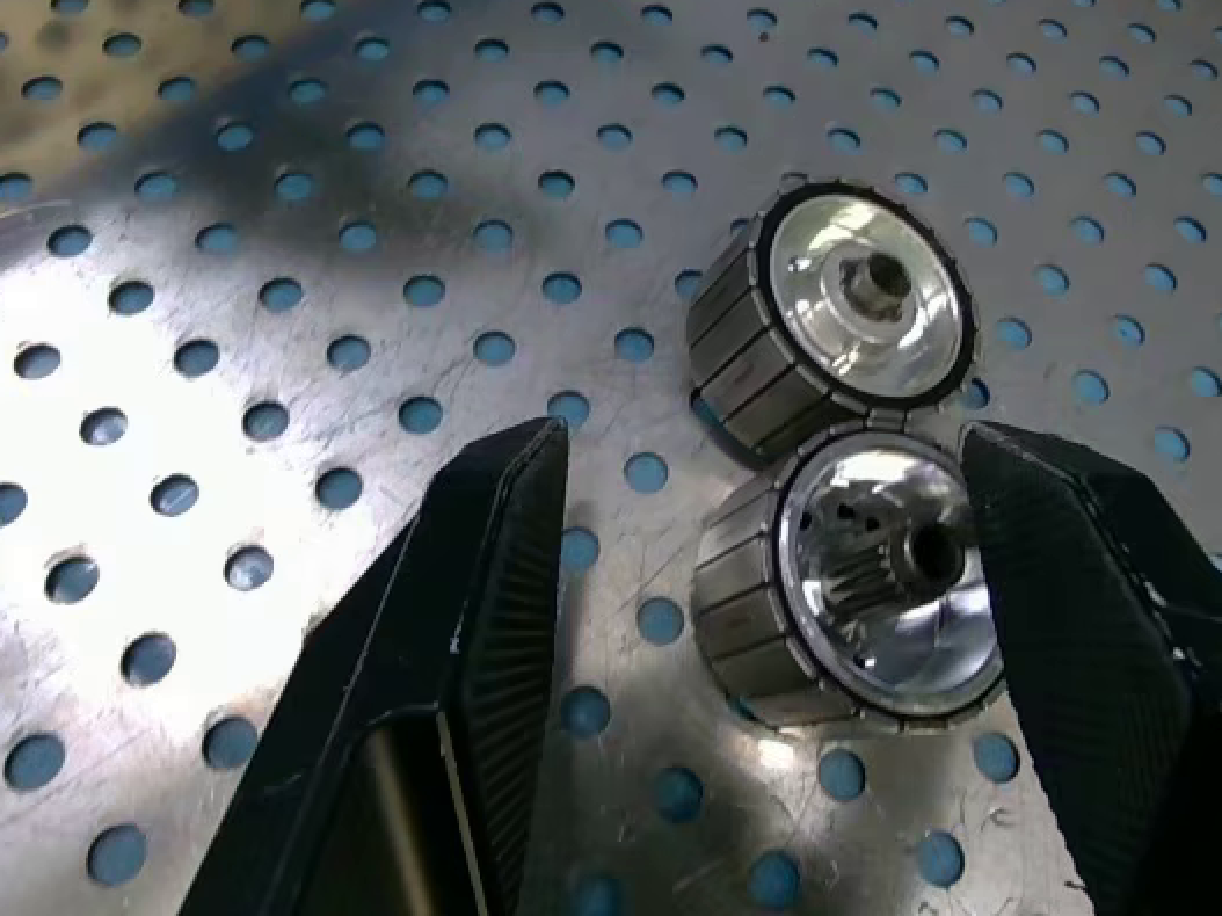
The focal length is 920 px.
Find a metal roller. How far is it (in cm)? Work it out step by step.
Pixel: (840, 590)
Opposite edges: (810, 441), (863, 726)
Apparent size = √((863 - 810)² + (726 - 441)²) = 290 px
Actual size ≈ 3.3 cm
Depth = focal length · actual size / apparent size = 920 · 3.3 / 290 = 10.5 cm
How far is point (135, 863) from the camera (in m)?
0.100
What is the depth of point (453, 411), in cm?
13.1
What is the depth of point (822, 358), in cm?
11.9
